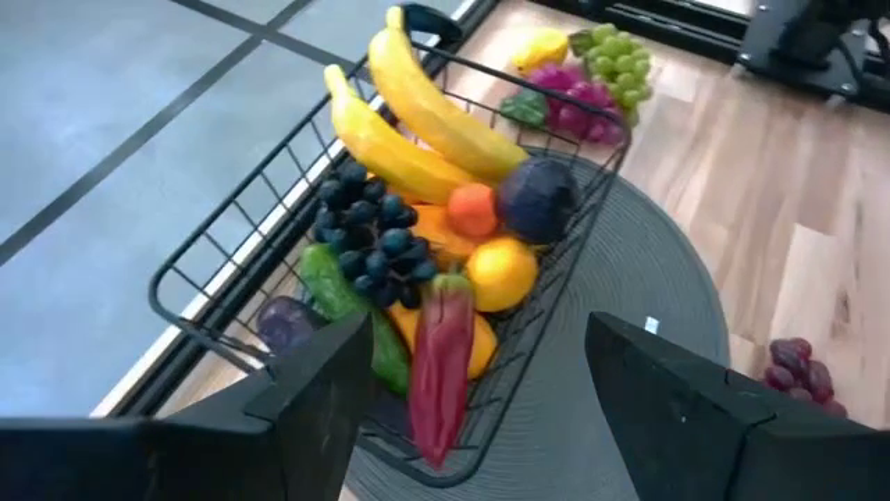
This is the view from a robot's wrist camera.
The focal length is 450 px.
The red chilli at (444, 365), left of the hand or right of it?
Left, as far as I can tell.
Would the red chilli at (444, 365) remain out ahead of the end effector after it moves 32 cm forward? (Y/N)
N
